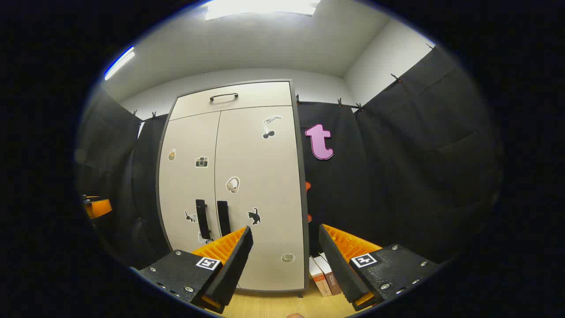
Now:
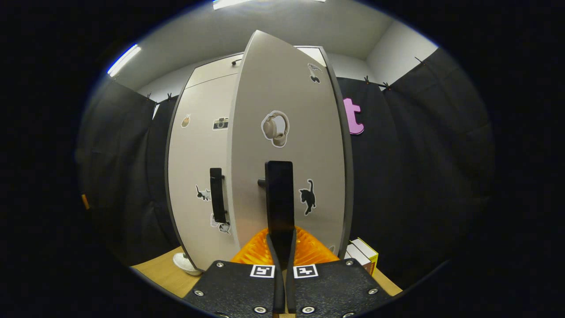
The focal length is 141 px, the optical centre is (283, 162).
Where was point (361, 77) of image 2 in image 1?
[335, 100]
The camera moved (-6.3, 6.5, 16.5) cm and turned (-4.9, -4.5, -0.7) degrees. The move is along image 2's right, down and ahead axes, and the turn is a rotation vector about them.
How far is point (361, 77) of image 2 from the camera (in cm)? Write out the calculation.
In image 1: (335, 100)
Lens distortion: too large to triangulate
Depth by eye ~ 87.3 cm
